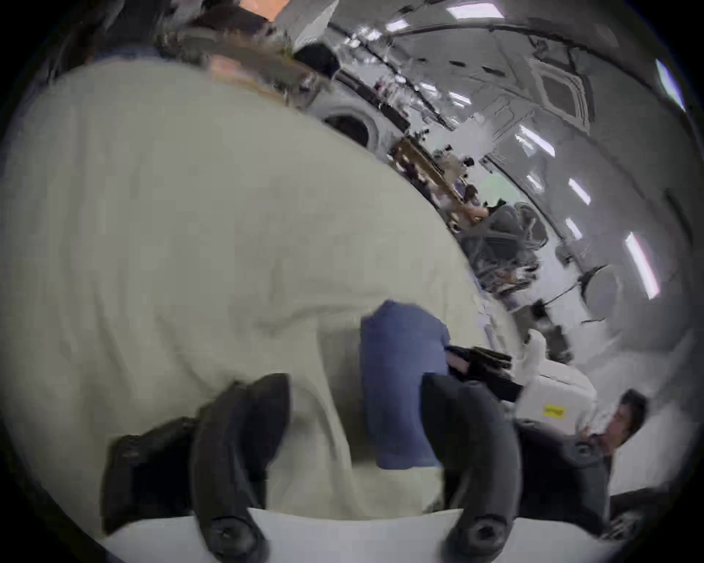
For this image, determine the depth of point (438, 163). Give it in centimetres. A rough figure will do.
136

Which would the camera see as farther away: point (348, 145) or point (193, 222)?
point (348, 145)

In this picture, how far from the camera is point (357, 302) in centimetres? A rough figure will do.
23

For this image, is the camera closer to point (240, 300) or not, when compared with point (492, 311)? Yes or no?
yes

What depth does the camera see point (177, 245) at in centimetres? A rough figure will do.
12

